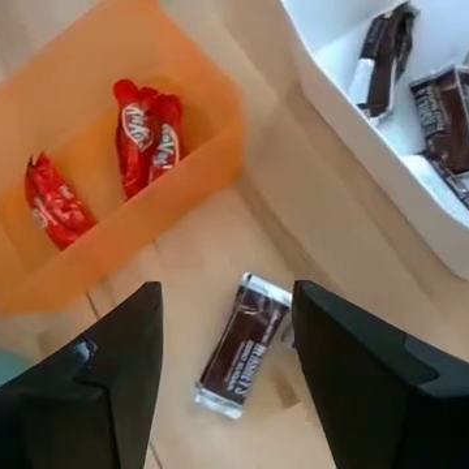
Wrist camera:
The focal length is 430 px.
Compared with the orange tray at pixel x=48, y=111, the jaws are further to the right in the image.
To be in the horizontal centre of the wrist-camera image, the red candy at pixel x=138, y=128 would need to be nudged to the right.
